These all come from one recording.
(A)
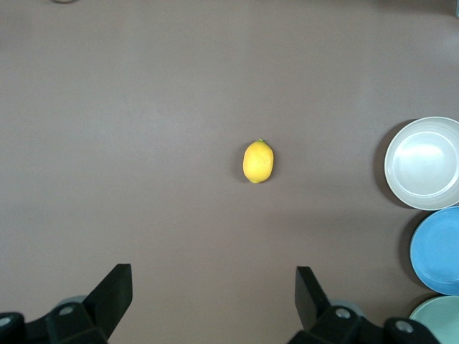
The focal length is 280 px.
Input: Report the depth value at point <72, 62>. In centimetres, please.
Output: 61.5 cm
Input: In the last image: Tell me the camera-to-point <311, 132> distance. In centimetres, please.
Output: 60.5 cm
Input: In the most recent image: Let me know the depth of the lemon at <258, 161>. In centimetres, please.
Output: 55.8 cm
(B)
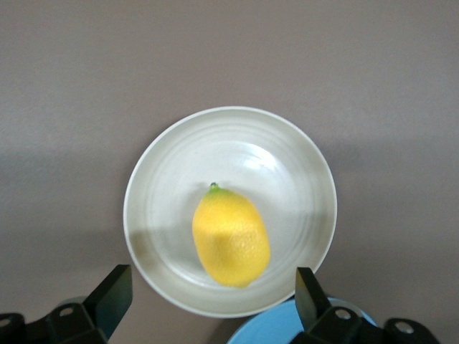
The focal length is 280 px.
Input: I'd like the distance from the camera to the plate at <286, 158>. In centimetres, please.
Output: 26.2 cm
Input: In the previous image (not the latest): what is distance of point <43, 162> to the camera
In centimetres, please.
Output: 63.4 cm
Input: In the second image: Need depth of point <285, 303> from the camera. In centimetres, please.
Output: 26.8 cm
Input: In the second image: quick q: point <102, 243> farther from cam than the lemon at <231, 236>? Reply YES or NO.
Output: YES
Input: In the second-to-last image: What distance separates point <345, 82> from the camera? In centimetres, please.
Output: 59.5 cm
